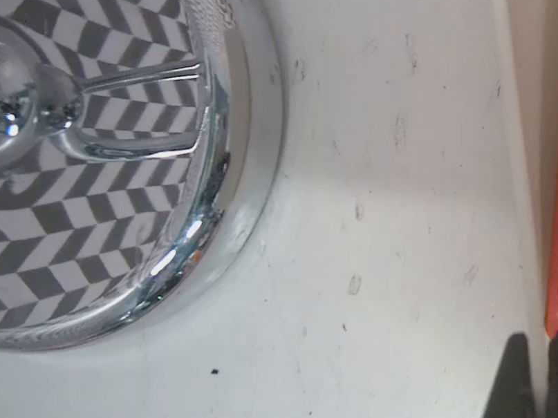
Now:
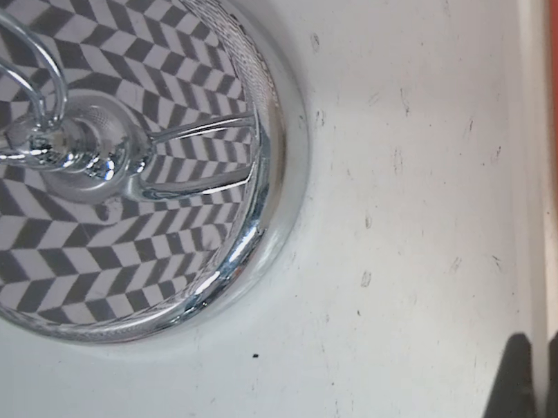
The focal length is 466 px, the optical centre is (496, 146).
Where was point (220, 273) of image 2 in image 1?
[164, 270]
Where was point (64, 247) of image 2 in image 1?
out of view
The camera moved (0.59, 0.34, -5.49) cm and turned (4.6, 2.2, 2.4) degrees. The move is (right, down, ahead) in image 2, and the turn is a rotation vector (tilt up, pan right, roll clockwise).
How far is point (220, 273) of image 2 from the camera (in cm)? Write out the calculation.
Match in image 1: (164, 270)
Lens distortion: small, but non-square pixels can throw off triangulation
Depth by eye ≈ 19.7 cm
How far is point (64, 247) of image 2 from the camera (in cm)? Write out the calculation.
Match in image 1: out of view, so can't triangulate
Depth by eye ≈ 20.1 cm
